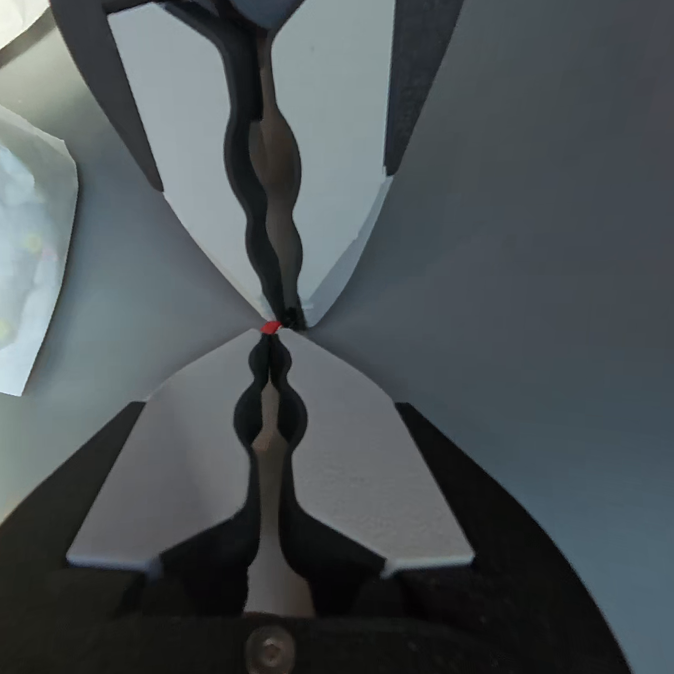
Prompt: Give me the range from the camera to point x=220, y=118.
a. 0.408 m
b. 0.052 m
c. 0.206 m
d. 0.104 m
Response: d.

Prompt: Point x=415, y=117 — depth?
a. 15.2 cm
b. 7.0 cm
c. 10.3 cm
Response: c.

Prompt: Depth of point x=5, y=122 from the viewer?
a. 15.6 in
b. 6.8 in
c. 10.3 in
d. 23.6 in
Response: b.

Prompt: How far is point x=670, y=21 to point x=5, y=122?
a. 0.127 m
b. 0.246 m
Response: b.

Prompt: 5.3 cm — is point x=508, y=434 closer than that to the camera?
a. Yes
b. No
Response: b.

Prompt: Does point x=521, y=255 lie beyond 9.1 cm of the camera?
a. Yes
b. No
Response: a.

